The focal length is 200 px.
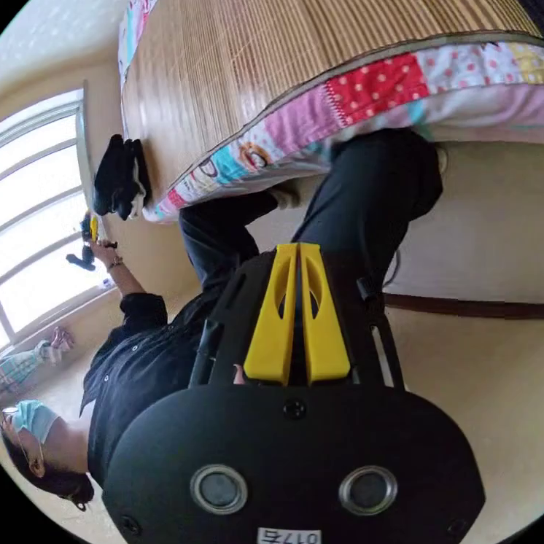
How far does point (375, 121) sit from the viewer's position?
0.178 meters

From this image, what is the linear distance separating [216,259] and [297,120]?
0.453 meters

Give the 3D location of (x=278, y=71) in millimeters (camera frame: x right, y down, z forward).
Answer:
(0, -269, 193)

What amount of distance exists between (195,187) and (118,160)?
1.944 ft

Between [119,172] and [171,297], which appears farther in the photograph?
[171,297]

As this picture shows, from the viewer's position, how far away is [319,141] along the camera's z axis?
9.57 inches

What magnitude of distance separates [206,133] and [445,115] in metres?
0.424

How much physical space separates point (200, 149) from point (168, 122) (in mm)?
231

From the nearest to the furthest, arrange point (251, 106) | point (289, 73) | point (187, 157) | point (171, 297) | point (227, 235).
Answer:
point (289, 73) → point (251, 106) → point (187, 157) → point (227, 235) → point (171, 297)

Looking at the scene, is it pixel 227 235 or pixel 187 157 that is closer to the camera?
pixel 187 157

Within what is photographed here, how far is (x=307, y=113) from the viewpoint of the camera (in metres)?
0.208

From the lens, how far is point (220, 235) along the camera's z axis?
61.6 cm

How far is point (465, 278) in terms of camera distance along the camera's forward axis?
0.585m

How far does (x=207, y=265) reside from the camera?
1.982 feet

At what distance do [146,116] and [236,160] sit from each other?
0.638 metres

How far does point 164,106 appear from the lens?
1.473ft

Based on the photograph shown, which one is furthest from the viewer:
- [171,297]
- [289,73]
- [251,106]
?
[171,297]

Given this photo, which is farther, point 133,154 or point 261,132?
point 133,154

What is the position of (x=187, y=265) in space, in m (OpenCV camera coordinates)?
(-0.763, -0.051, 1.776)

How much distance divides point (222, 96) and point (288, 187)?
0.698 metres

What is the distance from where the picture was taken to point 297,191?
0.945 meters

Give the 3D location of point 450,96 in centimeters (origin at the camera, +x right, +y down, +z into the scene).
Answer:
(17.4, -17.0, 10.1)

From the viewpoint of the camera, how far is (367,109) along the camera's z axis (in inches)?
6.59
